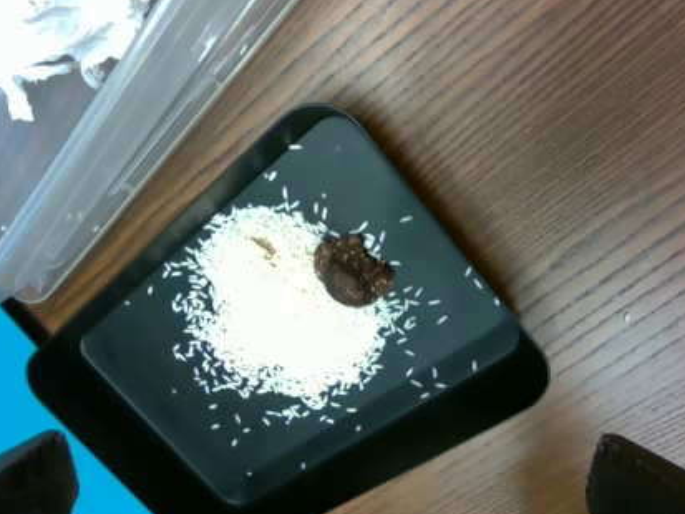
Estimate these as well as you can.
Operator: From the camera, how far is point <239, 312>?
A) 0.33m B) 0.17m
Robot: A)
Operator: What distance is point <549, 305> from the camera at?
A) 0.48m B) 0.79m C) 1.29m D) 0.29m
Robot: D)
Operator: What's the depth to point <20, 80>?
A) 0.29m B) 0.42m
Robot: A)
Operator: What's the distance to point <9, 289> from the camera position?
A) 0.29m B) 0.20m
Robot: A)
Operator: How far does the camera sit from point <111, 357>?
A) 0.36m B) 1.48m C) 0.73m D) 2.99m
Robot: A)
